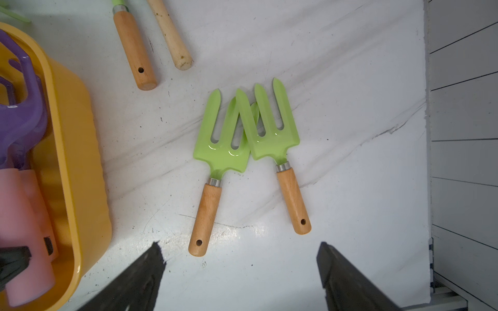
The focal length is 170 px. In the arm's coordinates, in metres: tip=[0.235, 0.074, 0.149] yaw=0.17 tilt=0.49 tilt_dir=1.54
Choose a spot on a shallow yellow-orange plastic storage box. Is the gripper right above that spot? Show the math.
Shallow yellow-orange plastic storage box: at (78, 150)
Going straight down, the gripper lands at: (233, 197)
Error right in the image: about -0.148 m
Error up in the image: about 0.055 m
Image right, in the arm's axes = (cos(yaw), sin(yaw)) = (cos(0.17), sin(0.17)) = (0.986, 0.169)
Image up, in the arm's axes = (-sin(yaw), cos(yaw)) = (-0.169, 0.986)
Move = error right * image right + error up * image up = -0.148 * (0.986, 0.169) + 0.055 * (-0.169, 0.986) = (-0.155, 0.029) m
New position = tip + move = (0.235, 0.074) + (-0.155, 0.029) = (0.080, 0.103) m
Distance to move = sqrt((-0.155)^2 + 0.029^2) = 0.158 m
Lined up (within 0.02 m)? 0.158 >= 0.02, so no
